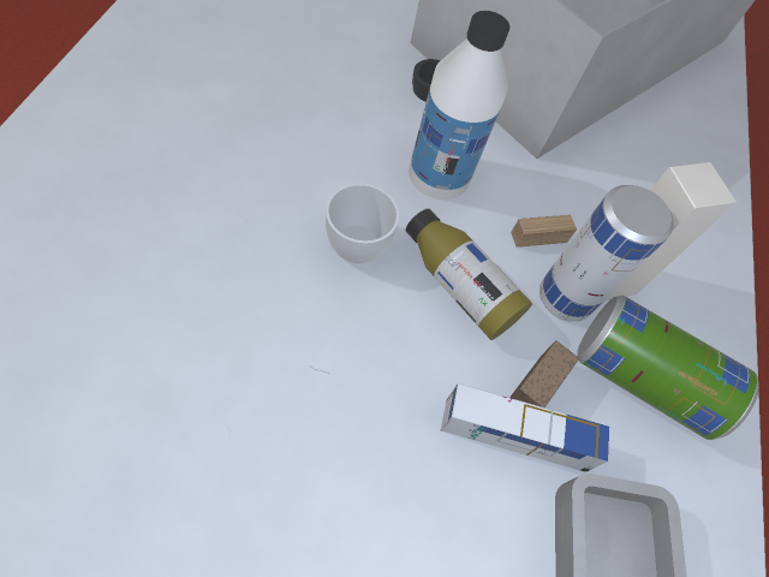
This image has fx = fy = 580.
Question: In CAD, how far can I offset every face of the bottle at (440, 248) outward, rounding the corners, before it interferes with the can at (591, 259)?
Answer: 2.6 cm

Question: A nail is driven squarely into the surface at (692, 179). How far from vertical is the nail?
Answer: 0 deg

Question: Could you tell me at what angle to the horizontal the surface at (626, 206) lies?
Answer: 0 deg

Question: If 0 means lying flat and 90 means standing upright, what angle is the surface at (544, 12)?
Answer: 90 deg

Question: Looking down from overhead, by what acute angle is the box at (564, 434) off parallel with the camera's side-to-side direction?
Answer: 14 deg

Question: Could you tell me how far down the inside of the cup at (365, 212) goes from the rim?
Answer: 4.7 cm

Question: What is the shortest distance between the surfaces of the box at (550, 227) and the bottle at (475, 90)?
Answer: 6.2 cm

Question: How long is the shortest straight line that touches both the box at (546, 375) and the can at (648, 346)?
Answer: 0.6 cm

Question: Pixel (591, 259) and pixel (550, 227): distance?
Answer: 10.2 cm

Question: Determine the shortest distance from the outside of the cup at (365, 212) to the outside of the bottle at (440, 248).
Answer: 1.2 cm

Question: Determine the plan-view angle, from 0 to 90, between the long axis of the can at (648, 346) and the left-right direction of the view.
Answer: 32 deg

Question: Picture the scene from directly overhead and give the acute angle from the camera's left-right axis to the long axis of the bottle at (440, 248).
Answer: 51 deg

